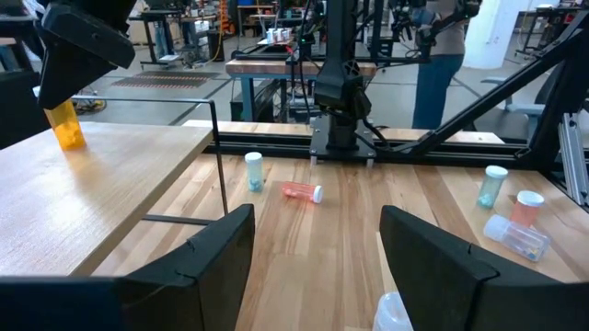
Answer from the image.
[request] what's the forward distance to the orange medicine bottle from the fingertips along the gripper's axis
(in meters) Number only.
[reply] 0.194
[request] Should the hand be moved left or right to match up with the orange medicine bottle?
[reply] left
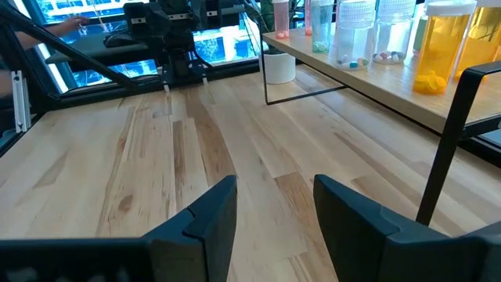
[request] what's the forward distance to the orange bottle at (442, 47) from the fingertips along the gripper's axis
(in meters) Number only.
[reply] 0.091
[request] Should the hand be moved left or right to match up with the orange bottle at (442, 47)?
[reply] right
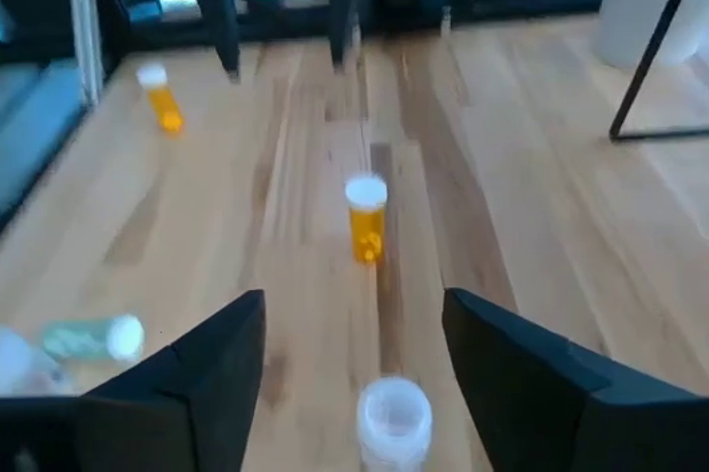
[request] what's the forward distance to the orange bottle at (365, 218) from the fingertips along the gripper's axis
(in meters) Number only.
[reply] 0.162
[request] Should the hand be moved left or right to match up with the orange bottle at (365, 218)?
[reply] right
